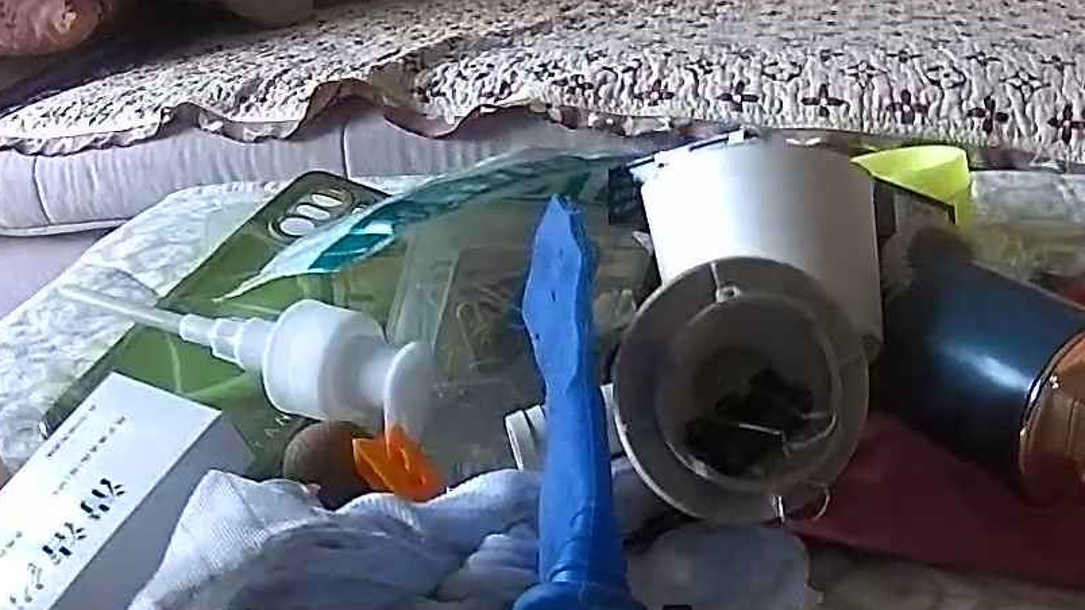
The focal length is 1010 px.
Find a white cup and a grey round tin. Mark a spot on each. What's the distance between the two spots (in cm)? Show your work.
White cup: at (764, 224), depth: about 17.3 cm
Grey round tin: at (744, 400), depth: about 15.8 cm
Offset in the image plane: about 3.1 cm
Depth offset = 17.3 - 15.8 = 1.5 cm
Straight-line distance = sqrt(offset in the image plane^2 + depth offset^2) = sqrt(3.1^2 + 1.5^2) = 3.4 cm
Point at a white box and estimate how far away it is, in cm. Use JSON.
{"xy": [81, 536], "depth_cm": 14.3}
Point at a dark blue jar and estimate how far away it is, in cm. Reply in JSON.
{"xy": [1012, 361], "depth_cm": 15.7}
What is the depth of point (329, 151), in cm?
63.6
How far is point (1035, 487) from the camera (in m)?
0.15
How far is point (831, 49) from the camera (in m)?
0.63
